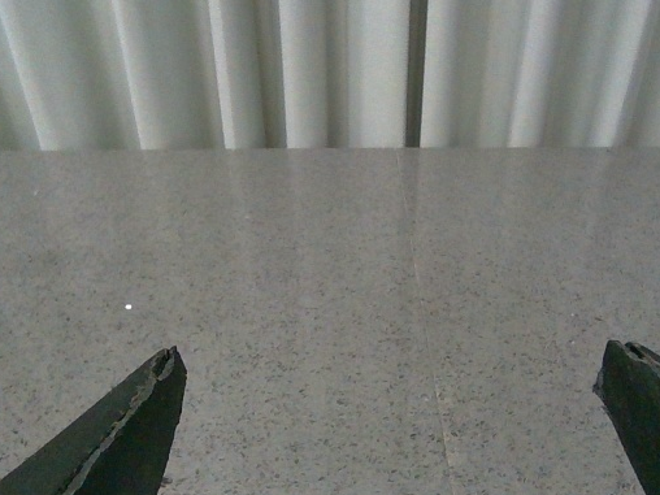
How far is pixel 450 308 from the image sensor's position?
0.380 m

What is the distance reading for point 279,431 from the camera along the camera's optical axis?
28.8 cm

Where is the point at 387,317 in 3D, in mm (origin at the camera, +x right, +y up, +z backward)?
(42, -50, -373)

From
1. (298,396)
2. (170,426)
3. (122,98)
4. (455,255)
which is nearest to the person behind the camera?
(170,426)

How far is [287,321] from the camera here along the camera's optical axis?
37.2cm

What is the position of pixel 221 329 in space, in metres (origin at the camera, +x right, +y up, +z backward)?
(-0.076, -0.057, -0.365)

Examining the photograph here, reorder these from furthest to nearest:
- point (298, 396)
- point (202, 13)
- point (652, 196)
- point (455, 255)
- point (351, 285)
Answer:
point (202, 13) → point (652, 196) → point (455, 255) → point (351, 285) → point (298, 396)

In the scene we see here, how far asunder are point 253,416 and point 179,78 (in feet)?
1.722

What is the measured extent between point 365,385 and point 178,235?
252 millimetres

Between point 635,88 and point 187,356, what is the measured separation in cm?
63.5

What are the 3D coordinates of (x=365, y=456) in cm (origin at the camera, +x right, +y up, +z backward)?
(1.9, -11.0, -27.2)

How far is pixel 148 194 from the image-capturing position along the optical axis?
56.6 centimetres

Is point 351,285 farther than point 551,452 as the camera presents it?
Yes

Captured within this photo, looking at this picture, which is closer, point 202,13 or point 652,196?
point 652,196

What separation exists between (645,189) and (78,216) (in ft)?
1.964

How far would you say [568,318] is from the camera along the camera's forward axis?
36.7cm

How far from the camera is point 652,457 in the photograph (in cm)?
8.6

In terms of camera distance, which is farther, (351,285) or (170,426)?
(351,285)

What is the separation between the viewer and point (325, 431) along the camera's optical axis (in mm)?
287

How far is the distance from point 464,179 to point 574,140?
0.225 meters

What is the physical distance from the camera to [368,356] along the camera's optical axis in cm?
33.8

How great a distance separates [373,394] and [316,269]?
0.469ft

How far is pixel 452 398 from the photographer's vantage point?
305mm
